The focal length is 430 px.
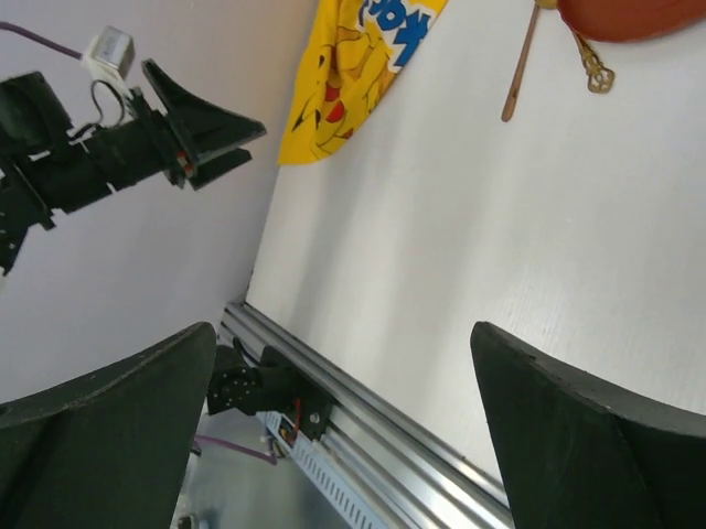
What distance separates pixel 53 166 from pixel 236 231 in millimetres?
484

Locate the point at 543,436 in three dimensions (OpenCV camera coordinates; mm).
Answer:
(42, 38, 95)

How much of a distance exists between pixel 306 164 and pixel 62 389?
68.0 cm

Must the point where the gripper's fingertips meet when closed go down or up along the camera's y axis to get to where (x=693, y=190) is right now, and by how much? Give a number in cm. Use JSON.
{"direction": "up", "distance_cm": 7.6}

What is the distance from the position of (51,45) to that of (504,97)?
0.640m

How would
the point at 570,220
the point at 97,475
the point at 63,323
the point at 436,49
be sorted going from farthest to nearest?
1. the point at 63,323
2. the point at 436,49
3. the point at 570,220
4. the point at 97,475

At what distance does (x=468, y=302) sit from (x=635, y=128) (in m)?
0.206

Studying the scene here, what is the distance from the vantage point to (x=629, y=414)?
0.071 meters

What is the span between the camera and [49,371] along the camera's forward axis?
2.406ft

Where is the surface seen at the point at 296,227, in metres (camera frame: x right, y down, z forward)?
(-0.095, -0.068, 0.725)

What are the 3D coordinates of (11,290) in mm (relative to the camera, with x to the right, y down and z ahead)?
(-541, 35, 677)

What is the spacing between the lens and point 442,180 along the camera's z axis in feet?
1.605

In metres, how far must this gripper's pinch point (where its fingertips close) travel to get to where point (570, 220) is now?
0.296

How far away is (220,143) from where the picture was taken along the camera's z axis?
1.406ft

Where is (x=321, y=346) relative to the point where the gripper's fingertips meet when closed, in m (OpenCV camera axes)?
(-0.041, 0.091, 0.465)

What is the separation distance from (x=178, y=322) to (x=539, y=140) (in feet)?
2.359

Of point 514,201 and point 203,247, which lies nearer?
point 514,201

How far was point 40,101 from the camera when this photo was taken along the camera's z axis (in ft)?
1.192

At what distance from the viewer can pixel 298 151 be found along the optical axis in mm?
759

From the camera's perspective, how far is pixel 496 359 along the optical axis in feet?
0.407

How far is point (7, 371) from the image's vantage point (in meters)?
0.698

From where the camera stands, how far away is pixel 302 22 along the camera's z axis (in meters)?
0.839

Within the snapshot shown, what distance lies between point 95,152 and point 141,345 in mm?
522

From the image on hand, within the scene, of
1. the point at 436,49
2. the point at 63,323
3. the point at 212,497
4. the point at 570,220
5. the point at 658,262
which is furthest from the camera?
the point at 212,497

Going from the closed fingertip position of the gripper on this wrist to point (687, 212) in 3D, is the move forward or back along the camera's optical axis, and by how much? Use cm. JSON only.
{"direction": "forward", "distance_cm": 15.4}

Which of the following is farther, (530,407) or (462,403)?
(462,403)

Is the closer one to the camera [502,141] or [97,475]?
[97,475]
